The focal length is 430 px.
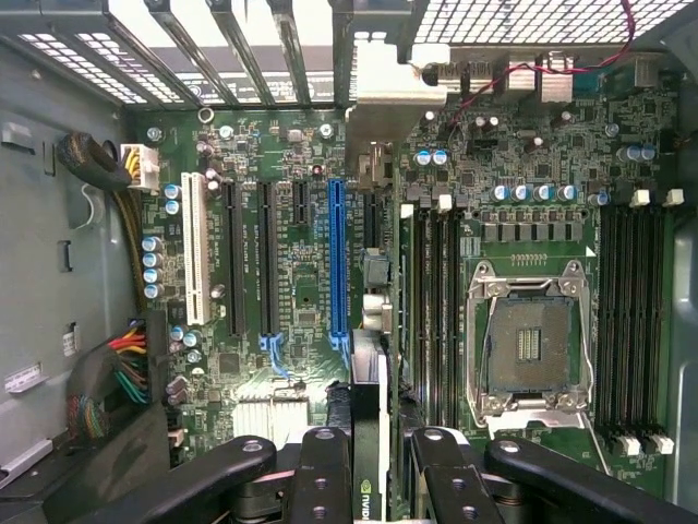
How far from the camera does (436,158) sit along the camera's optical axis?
9.61 inches

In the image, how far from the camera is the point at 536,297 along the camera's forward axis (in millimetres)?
259

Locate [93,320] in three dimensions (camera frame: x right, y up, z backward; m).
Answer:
(-0.129, -0.027, -0.215)

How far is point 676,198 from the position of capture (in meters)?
0.240

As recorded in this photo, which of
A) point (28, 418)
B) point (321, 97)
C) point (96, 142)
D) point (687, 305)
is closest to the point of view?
point (28, 418)

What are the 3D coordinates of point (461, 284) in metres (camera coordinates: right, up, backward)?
(0.068, -0.010, -0.258)

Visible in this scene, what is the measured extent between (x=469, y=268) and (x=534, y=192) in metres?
0.059

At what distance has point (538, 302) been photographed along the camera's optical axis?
25.8cm

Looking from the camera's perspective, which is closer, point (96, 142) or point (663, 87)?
point (96, 142)

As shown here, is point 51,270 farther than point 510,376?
No

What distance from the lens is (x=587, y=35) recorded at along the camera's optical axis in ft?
0.674

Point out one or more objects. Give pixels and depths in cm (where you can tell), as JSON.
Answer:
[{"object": "empty processor socket", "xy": [530, 345], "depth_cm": 26.1}, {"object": "green motherboard", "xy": [296, 306], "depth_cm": 25.8}, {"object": "gpu", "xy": [371, 381]}]

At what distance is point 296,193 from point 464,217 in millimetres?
96

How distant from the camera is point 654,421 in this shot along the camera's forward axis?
0.265 m

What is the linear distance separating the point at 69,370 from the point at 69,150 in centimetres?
9.9

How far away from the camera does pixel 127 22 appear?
151 mm

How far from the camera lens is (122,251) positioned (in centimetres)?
24.4

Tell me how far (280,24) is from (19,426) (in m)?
0.181
